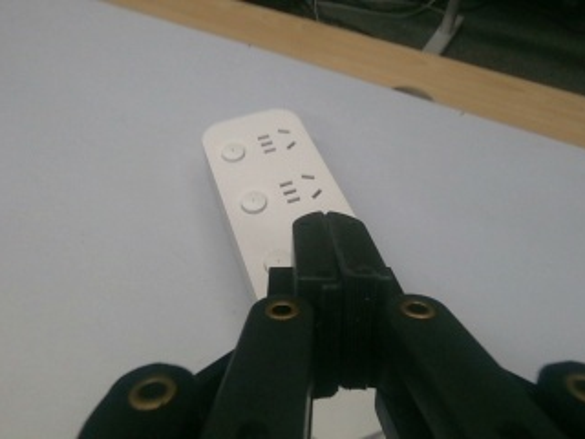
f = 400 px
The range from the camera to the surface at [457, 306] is 225 millimetres.
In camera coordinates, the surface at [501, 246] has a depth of 250 millimetres.
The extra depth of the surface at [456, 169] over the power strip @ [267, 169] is 39 millimetres.
